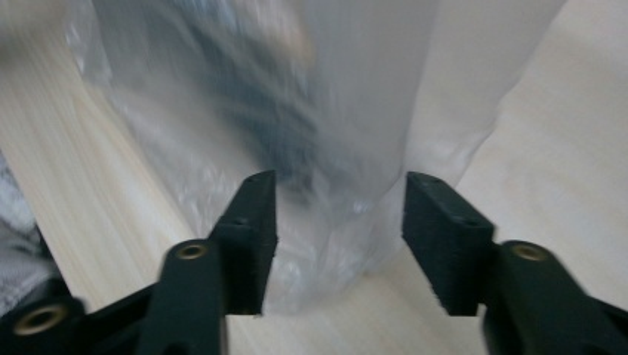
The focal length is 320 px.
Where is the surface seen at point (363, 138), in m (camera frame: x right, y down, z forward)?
(0.032, -0.025, 0.200)

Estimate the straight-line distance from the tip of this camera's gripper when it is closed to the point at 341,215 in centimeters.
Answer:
7.8

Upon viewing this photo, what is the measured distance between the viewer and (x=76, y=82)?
25.9 centimetres

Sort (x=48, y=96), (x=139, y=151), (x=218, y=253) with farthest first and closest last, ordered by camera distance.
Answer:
(x=48, y=96), (x=139, y=151), (x=218, y=253)

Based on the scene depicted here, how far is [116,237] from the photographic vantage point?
0.208 metres

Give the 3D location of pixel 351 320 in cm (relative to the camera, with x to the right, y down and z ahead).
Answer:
(2.1, 7.6, 17.2)

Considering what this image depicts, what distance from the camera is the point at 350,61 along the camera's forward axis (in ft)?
0.709

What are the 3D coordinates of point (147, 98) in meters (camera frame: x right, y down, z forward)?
(-0.124, -0.060, 0.240)

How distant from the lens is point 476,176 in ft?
0.614

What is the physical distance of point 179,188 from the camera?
0.693 ft

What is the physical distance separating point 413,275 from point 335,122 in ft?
0.335

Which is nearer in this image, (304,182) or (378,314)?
(378,314)

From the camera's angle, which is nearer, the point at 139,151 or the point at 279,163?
the point at 279,163

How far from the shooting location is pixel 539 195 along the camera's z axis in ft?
0.586

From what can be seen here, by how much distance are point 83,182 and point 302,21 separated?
0.193 metres

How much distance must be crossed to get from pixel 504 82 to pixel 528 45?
33mm

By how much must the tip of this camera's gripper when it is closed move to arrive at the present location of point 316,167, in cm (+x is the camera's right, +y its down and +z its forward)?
(-0.7, -1.5, 8.5)

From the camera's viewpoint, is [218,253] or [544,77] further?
[544,77]

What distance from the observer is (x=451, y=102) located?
0.204 m

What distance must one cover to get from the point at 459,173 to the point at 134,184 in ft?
0.693

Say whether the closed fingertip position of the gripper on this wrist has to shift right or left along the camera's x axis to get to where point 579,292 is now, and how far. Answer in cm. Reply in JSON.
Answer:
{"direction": "right", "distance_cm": 4.0}

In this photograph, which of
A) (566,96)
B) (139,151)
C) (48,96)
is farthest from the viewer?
(48,96)

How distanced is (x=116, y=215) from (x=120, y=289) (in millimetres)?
49

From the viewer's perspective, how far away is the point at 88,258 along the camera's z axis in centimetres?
20.7

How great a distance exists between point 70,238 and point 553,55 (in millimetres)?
338

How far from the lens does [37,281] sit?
0.735 feet

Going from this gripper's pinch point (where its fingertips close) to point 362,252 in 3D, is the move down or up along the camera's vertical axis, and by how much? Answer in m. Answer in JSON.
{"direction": "down", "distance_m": 0.033}
